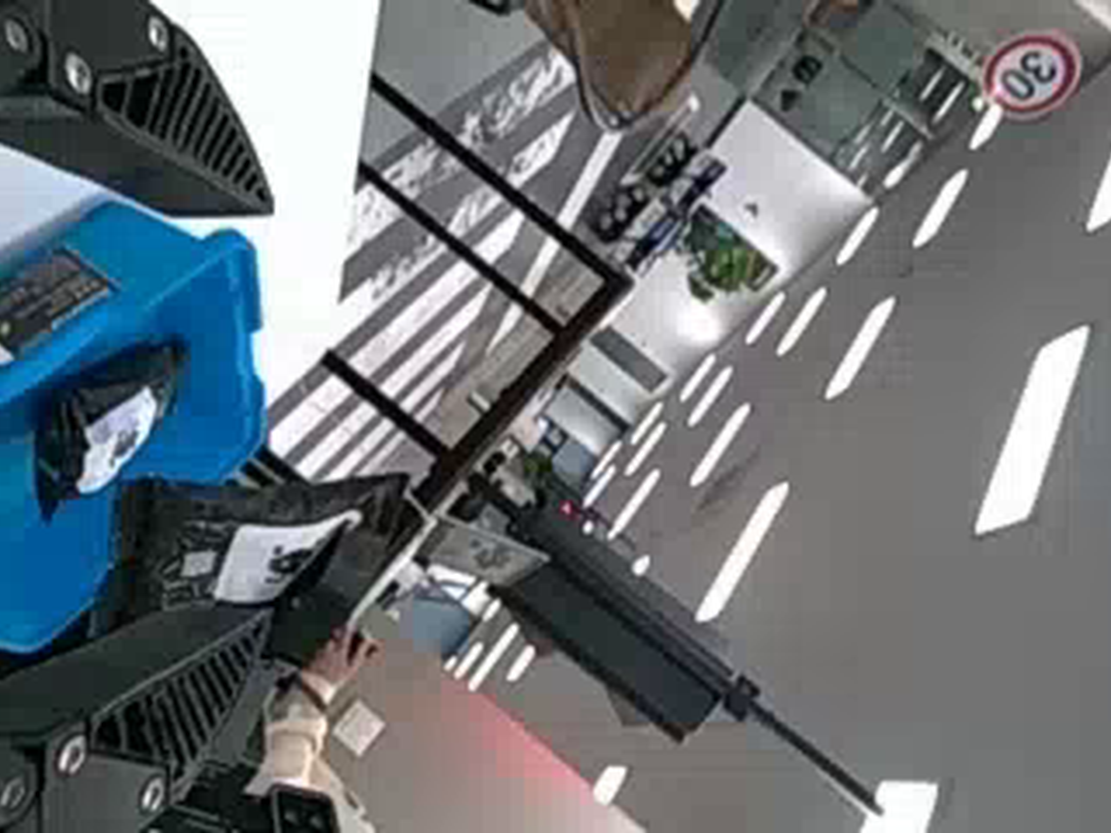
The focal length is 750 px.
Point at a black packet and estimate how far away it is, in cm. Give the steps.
Pixel: (102, 418)
Edge pixels: (38, 493), (164, 345)
Size in pixels = sqrt((164 - 38)**2 + (493 - 345)**2) = 194 px
Actual size ~ 12.3 cm
Depth = focal length * actual size / size in pixels = 750 * 12.3 / 194 = 47.6 cm
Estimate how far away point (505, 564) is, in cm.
159.1
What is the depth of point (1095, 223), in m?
4.31
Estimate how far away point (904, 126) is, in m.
9.23
